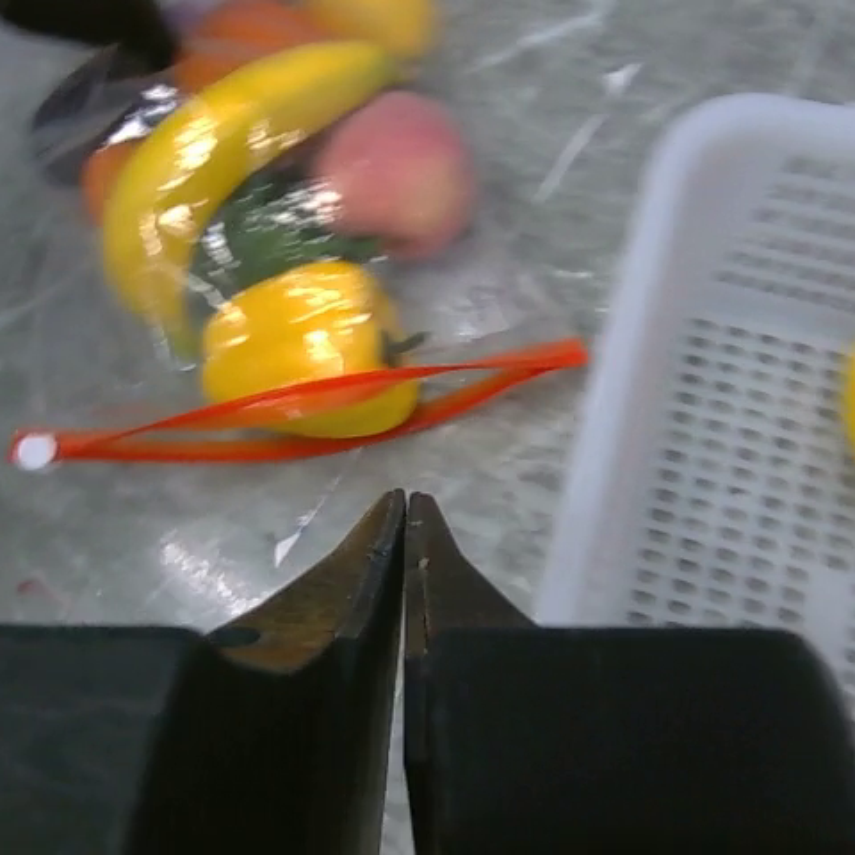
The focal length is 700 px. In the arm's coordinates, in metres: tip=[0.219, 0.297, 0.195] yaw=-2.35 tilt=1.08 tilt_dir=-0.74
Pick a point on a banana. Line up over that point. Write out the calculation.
Banana: at (284, 97)
Going straight down, the gripper lands at: (452, 544)
Error right in the image ≈ -0.064 m
Error up in the image ≈ 0.176 m
Image right, in the arm's axes = (cos(yaw), sin(yaw)) = (cos(-2.35), sin(-2.35)) = (-0.703, -0.711)
Image up, in the arm's axes = (-sin(yaw), cos(yaw)) = (0.711, -0.703)
Move = error right · image right + error up · image up = -0.064 · (-0.703, -0.711) + 0.176 · (0.711, -0.703) = (0.170, -0.078) m
New position = tip + move = (0.219, 0.297) + (0.170, -0.078) = (0.389, 0.219) m
Length of the move = √(0.170² + (-0.078)²) = 0.187 m
Lined up to begin with (within 0.02 m)? 0.187 ≥ 0.02, so no
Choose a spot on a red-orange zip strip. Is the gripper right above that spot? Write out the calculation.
Red-orange zip strip: at (517, 366)
Going straight down, the gripper lands at: (452, 544)
Error right in the image ≈ 0.032 m
Error up in the image ≈ 0.083 m
Image right, in the arm's axes = (cos(yaw), sin(yaw)) = (cos(-2.35), sin(-2.35)) = (-0.703, -0.711)
Image up, in the arm's axes = (-sin(yaw), cos(yaw)) = (0.711, -0.703)
Move = error right · image right + error up · image up = 0.032 · (-0.703, -0.711) + 0.083 · (0.711, -0.703) = (0.037, -0.081) m
New position = tip + move = (0.219, 0.297) + (0.037, -0.081) = (0.256, 0.216) m
Length of the move = √(0.037² + (-0.081)²) = 0.089 m
Lined up (within 0.02 m)? 0.089 ≥ 0.02, so no
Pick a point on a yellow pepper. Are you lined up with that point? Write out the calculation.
Yellow pepper: at (316, 321)
Going straight down, the gripper lands at: (452, 544)
Error right in the image ≈ -0.052 m
Error up in the image ≈ 0.087 m
Image right, in the arm's axes = (cos(yaw), sin(yaw)) = (cos(-2.35), sin(-2.35)) = (-0.703, -0.711)
Image up, in the arm's axes = (-sin(yaw), cos(yaw)) = (0.711, -0.703)
Move = error right · image right + error up · image up = -0.052 · (-0.703, -0.711) + 0.087 · (0.711, -0.703) = (0.098, -0.024) m
New position = tip + move = (0.219, 0.297) + (0.098, -0.024) = (0.317, 0.273) m
Length of the move = √(0.098² + (-0.024)²) = 0.101 m
Lined up (within 0.02 m)? 0.101 ≥ 0.02, so no
